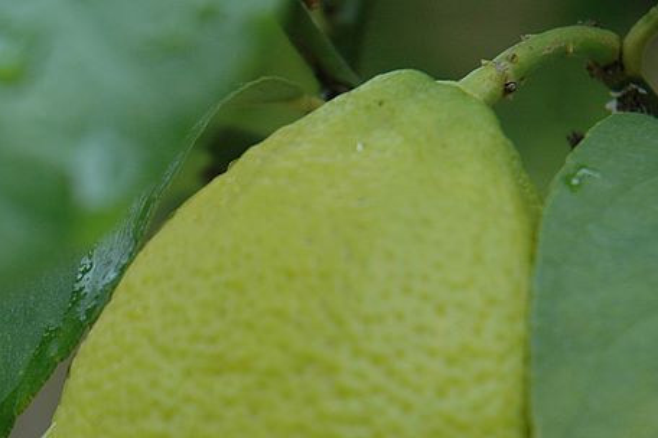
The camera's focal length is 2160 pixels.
larger camera distance the lemon stem attachment located at x=540, y=54 or the wet leaf located at x=622, y=391: lemon stem attachment
camera-to-spot at pixel x=132, y=88 distance (centimeters): 19.9
the spot at pixel x=367, y=251 distance to camera (centimeters): 23.1
the spot at pixel x=134, y=407 depth estimate (centimeters): 23.6
Distance (the wet leaf located at x=622, y=391, the lemon stem attachment located at x=540, y=54) (centimeters): 5.9
camera range to the spot at pixel x=153, y=91 (centimeters): 19.9
3D distance between the spot at pixel x=153, y=91 and the spot at pixel x=132, y=88 (centimeters): 0.2
